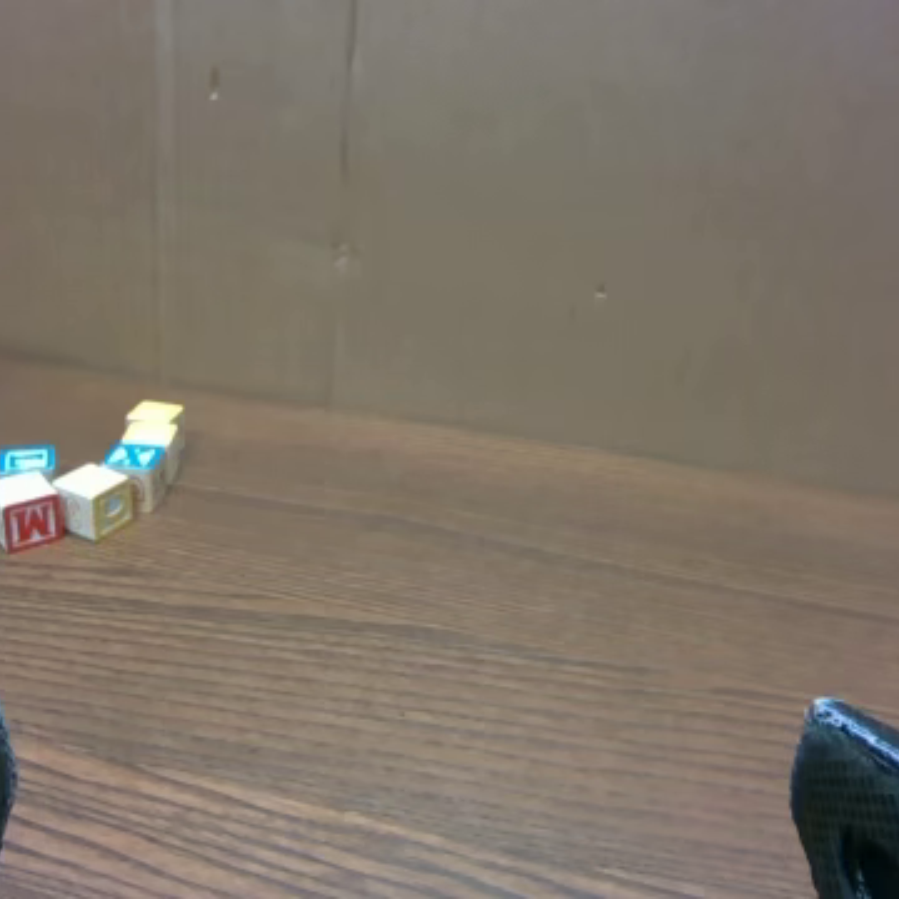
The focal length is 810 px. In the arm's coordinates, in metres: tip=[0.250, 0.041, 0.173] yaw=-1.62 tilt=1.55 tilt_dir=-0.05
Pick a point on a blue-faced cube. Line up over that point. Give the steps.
Blue-faced cube: at (136, 460)
Where the gripper would land: below the image
Gap right in the image ≈ -0.145 m
Gap up in the image ≈ 0.354 m
Image right, in the arm's axes = (cos(yaw), sin(yaw)) = (cos(-1.62), sin(-1.62)) = (-0.049, -0.999)
Image up, in the arm's axes = (-sin(yaw), cos(yaw)) = (0.999, -0.049)
Move = gap right × image right + gap up × image up = -0.145 × (-0.049, -0.999) + 0.354 × (0.999, -0.049) = (0.361, 0.128) m
Target = tip + move = (0.250, 0.041) + (0.361, 0.128) = (0.611, 0.169) m
Distance to move = √(0.361² + 0.128²) = 0.383 m
Lined up already (within 0.02 m)? 0.383 ≥ 0.02, so no
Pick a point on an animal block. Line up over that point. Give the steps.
Animal block: at (18, 498)
Where the gripper would land: below the image
Gap right in the image ≈ -0.192 m
Gap up in the image ≈ 0.302 m
Image right, in the arm's axes = (cos(yaw), sin(yaw)) = (cos(-1.62), sin(-1.62)) = (-0.049, -0.999)
Image up, in the arm's axes = (-sin(yaw), cos(yaw)) = (0.999, -0.049)
Move = gap right × image right + gap up × image up = -0.192 × (-0.049, -0.999) + 0.302 × (0.999, -0.049) = (0.311, 0.177) m
Target = tip + move = (0.250, 0.041) + (0.311, 0.177) = (0.561, 0.218) m
Distance to move = √(0.311² + 0.177²) = 0.358 m
Lined up already (within 0.02 m)? 0.358 ≥ 0.02, so no
